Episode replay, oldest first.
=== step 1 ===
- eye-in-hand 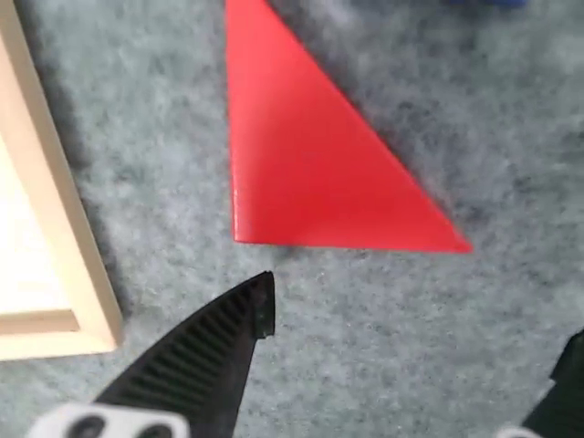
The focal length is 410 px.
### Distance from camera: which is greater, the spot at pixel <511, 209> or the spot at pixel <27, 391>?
The spot at pixel <27, 391>

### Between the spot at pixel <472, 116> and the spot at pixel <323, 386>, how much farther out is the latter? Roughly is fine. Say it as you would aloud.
Two inches

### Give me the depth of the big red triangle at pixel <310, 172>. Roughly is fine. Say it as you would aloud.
Four inches

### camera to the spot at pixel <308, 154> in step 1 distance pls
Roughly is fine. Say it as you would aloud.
Four inches

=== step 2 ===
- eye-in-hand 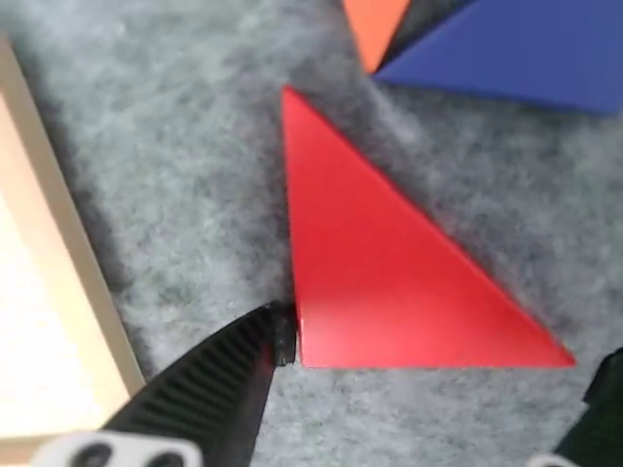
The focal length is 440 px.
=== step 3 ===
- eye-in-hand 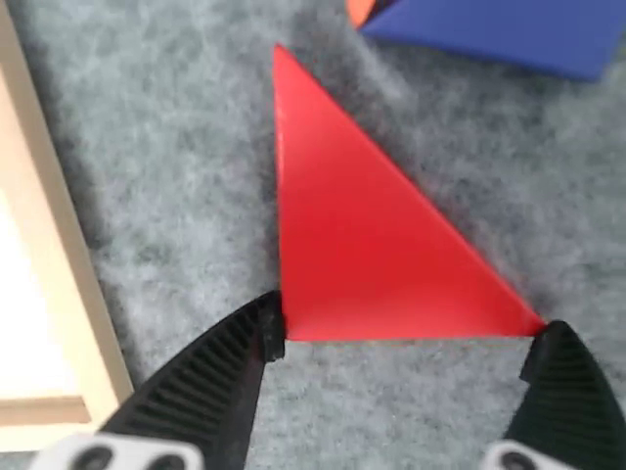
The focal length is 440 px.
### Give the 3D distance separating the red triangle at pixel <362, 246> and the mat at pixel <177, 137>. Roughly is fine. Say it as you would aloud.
Two inches

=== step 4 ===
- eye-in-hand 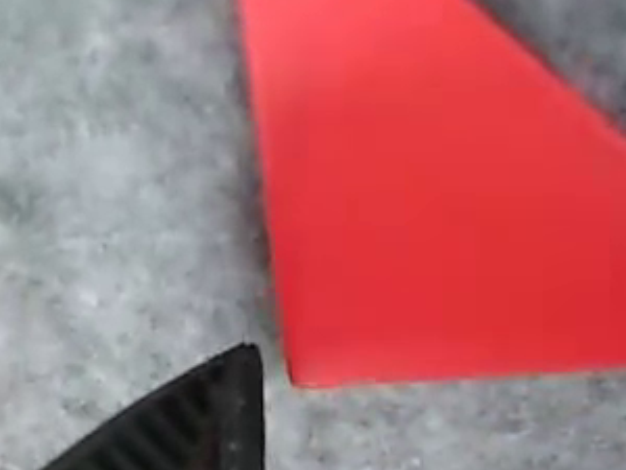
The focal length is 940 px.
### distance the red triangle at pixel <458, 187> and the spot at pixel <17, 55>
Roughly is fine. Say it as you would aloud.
Two inches

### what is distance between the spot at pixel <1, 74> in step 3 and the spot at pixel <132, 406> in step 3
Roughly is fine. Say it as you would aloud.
Three inches

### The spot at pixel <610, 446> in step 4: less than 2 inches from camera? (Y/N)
N

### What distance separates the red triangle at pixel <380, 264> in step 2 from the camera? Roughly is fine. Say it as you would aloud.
Four inches

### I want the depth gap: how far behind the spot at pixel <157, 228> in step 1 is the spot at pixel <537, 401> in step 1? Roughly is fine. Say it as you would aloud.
One inch

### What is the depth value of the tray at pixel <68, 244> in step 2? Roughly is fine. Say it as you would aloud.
Four inches

